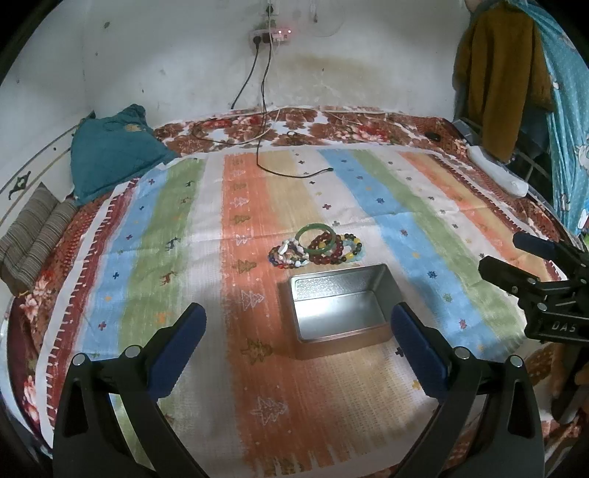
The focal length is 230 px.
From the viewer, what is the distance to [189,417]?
185 millimetres

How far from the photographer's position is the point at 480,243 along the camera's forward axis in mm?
440

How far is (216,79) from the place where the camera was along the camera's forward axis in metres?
0.775

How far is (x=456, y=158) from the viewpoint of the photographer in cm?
86.2

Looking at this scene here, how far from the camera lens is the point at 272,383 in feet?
0.771

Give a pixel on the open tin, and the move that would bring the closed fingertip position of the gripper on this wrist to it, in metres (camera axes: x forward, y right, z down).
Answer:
[339, 305], offset (0.187, 0.060, 0.057)

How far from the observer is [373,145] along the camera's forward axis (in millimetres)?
821

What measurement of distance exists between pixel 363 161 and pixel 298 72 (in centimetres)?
57.3

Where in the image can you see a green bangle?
(317,239)

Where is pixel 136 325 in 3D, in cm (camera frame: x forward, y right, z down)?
(26.7, -25.2, 12.9)

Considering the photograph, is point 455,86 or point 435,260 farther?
point 455,86

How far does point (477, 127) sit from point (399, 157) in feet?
2.485

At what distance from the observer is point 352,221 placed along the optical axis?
46.6 centimetres

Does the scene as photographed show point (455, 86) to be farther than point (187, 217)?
Yes

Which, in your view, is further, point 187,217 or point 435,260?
point 187,217

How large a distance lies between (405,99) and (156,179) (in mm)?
1255

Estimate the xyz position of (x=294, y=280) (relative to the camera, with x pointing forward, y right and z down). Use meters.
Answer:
(0.283, -0.005, 0.048)

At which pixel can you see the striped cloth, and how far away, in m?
(398,221), 0.472 m

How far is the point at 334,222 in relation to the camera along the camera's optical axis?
0.461m

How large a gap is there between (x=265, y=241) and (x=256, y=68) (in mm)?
868
